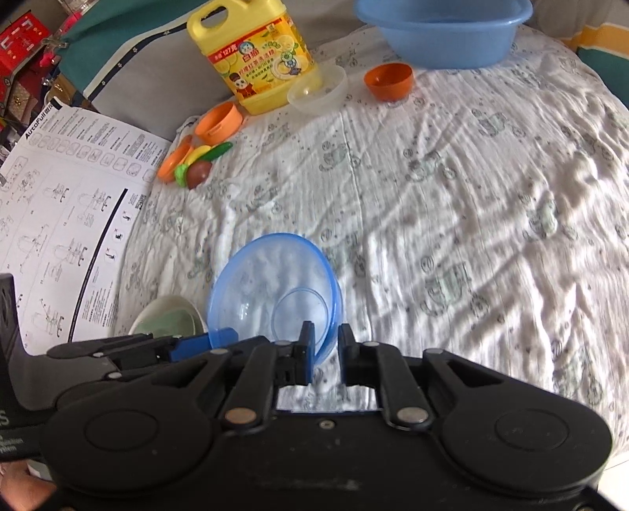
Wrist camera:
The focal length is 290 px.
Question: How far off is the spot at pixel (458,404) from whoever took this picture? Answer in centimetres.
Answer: Estimated at 5.6 centimetres.

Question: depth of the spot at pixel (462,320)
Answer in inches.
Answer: Roughly 7.7 inches.

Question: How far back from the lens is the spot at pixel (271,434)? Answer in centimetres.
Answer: Depth: 5.1 centimetres.

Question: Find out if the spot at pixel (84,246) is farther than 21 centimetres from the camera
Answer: yes

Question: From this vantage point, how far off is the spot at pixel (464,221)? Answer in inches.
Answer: 9.0 inches or so.

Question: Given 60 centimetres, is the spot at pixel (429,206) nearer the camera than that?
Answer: yes

